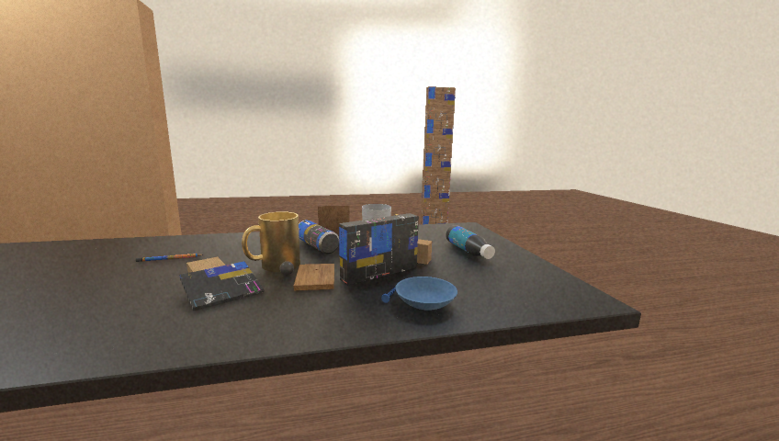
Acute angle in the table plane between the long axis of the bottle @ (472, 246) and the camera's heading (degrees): 21
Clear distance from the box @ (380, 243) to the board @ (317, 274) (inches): 0.4
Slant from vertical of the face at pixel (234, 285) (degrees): 77
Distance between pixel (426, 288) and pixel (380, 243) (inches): 4.9
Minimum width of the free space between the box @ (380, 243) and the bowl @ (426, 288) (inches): 3.1
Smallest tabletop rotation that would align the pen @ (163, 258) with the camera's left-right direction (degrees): 18
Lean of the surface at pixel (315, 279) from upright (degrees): 89
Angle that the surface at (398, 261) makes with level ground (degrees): 90
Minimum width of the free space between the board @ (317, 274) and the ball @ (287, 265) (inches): 0.3
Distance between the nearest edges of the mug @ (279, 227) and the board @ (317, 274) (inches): 0.4
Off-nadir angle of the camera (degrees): 76
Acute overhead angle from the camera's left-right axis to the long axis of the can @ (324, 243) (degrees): 52
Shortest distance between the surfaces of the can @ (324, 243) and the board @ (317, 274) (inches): 2.9
